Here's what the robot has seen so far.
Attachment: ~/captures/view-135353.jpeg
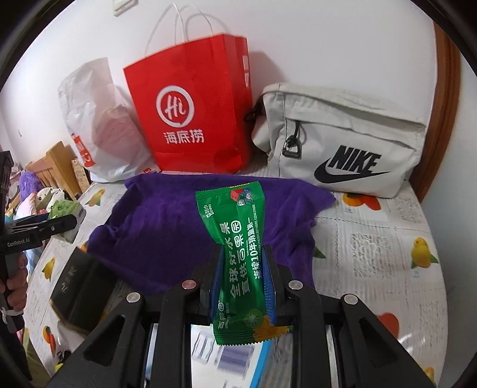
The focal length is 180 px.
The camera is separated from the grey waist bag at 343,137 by 246 mm.
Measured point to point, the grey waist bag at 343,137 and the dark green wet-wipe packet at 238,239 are 241 mm apart.
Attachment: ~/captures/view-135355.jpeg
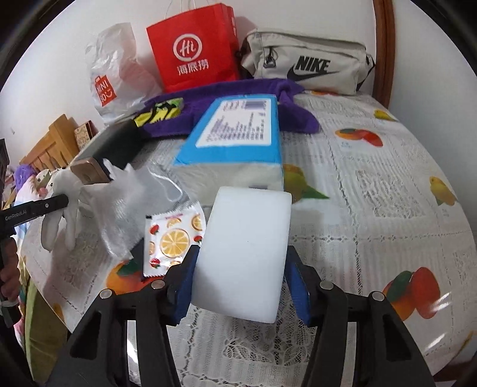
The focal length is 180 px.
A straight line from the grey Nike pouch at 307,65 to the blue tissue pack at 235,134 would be 376 mm long.
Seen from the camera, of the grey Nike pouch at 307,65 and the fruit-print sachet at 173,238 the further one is the grey Nike pouch.
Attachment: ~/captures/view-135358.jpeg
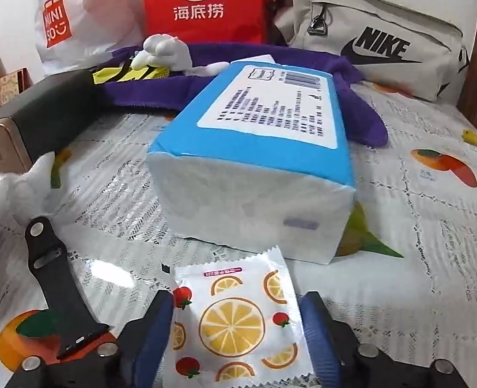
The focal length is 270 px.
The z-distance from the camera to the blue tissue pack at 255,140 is 113 mm.
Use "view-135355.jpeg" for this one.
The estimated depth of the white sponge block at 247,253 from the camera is 96 mm.
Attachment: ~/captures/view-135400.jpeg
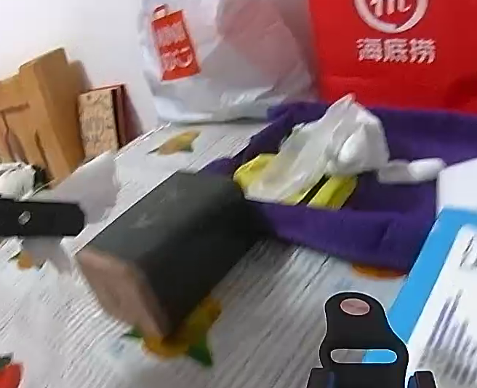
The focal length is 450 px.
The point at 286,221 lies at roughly 339 mm from the camera.
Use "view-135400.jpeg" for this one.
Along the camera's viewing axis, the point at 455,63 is 444 mm out.
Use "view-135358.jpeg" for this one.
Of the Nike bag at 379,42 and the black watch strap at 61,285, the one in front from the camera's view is the black watch strap.
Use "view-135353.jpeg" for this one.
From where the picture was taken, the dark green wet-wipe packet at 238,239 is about 120 mm away.
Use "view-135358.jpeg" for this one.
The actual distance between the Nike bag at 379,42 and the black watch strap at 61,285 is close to 503 mm.
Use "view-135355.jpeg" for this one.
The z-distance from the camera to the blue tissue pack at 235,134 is 152 mm.
